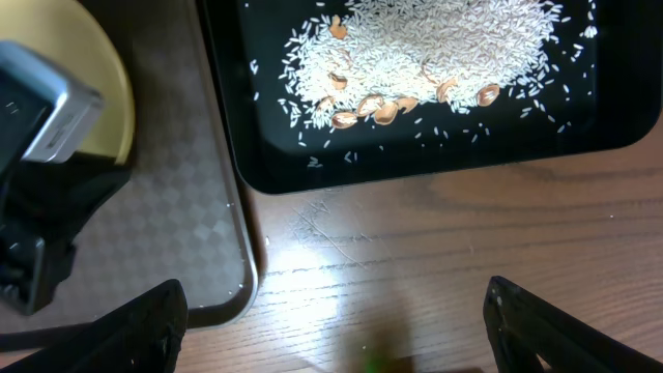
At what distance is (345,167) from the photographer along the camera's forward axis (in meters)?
0.263

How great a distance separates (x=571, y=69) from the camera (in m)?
0.243

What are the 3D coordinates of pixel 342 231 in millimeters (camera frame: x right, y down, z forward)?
(12, 39, 278)

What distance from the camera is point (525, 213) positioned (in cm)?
26.7

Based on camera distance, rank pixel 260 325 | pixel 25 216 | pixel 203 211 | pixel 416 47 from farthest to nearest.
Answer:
pixel 260 325
pixel 203 211
pixel 416 47
pixel 25 216

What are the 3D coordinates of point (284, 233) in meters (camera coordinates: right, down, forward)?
(-0.037, 0.041, 0.281)

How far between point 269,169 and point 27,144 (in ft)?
0.476

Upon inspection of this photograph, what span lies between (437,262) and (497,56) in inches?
6.50

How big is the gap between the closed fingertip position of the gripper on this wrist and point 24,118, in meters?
0.157

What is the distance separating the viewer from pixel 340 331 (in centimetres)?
29.6

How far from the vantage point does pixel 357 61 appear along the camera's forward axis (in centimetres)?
24.7

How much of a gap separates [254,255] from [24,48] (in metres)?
0.191

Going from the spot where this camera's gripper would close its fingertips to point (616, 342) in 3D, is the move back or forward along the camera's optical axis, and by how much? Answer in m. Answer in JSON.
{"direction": "back", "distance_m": 0.034}

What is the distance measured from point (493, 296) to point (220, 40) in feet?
0.777

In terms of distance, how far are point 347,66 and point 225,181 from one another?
131mm

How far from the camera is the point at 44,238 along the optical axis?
0.165m

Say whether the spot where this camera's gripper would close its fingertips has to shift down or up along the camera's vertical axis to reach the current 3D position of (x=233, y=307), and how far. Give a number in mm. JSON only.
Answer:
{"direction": "down", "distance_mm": 70}

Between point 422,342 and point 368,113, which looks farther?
point 422,342

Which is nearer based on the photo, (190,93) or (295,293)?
(190,93)

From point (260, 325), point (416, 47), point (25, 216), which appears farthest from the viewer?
point (260, 325)

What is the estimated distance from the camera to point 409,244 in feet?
0.910

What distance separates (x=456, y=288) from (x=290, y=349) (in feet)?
0.512

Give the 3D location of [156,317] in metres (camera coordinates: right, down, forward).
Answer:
(-0.041, 0.031, 0.079)

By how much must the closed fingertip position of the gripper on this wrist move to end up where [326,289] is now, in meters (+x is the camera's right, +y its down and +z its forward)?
(-0.001, 0.055, 0.194)

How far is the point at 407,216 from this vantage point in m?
0.273

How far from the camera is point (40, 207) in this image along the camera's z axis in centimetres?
17.0

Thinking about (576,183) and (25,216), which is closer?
(25,216)
